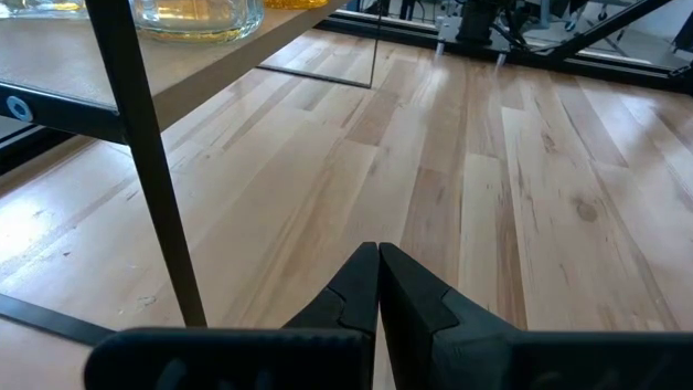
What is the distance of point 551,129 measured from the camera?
0.44 metres

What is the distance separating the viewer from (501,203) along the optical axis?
1.026ft

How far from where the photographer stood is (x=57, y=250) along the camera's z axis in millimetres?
233

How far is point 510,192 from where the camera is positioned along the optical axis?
327 mm

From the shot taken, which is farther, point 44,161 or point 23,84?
point 44,161

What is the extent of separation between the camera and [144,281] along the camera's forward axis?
0.724 ft

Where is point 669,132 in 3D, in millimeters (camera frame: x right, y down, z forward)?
(424, -83, 463)

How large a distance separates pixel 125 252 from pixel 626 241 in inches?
14.93

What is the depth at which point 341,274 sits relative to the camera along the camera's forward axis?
0.267 ft

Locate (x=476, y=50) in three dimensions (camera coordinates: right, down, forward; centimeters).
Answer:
(22.9, -25.5, 62.7)

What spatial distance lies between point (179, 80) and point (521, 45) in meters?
0.66

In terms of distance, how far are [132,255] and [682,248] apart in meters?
0.42

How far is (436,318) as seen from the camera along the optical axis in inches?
2.44

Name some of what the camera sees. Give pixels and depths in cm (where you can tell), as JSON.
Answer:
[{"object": "clear vase", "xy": [198, 11]}, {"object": "black shelf leg", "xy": [148, 160], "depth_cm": 9.6}]

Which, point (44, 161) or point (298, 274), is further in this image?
point (44, 161)

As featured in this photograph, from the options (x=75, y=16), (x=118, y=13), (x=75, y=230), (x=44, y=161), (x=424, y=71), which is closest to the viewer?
(x=118, y=13)

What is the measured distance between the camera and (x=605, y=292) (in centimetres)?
24.4

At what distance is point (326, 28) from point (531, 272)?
1.971 feet
